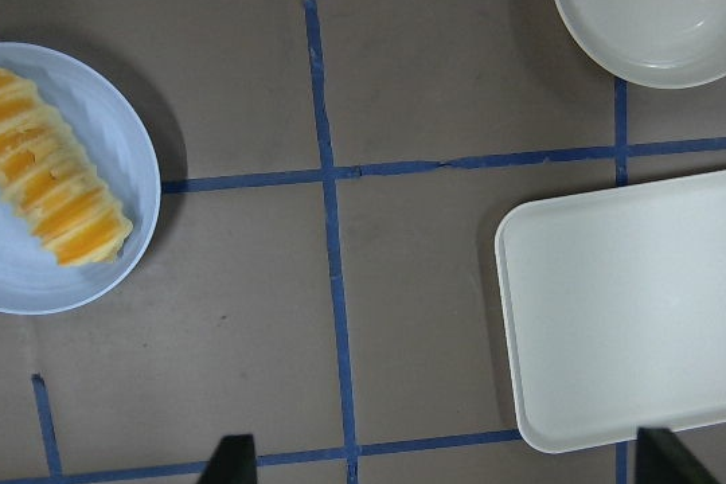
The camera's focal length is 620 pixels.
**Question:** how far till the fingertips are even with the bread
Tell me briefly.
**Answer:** The bread: 28.0 cm.

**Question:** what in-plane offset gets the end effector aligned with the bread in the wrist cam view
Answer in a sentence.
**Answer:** 27.3 cm left and 8.6 cm up should do it.

